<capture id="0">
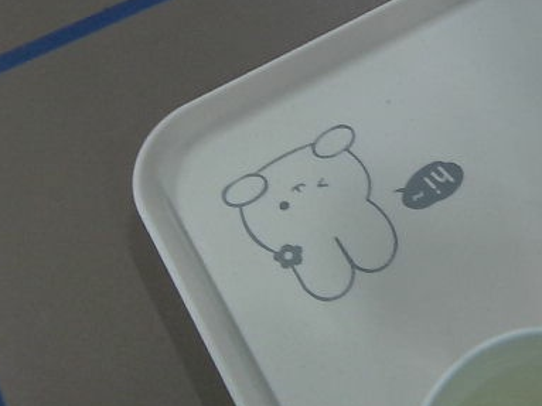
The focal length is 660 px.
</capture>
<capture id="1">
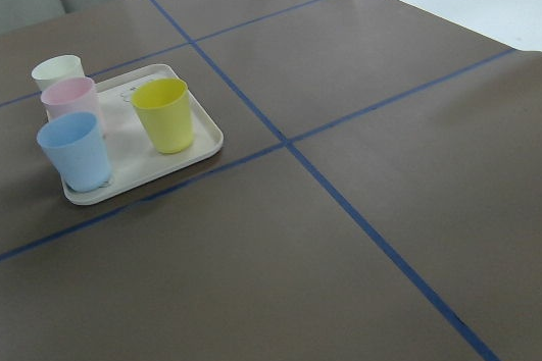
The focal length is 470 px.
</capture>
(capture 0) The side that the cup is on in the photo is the right.
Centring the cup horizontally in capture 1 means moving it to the right.
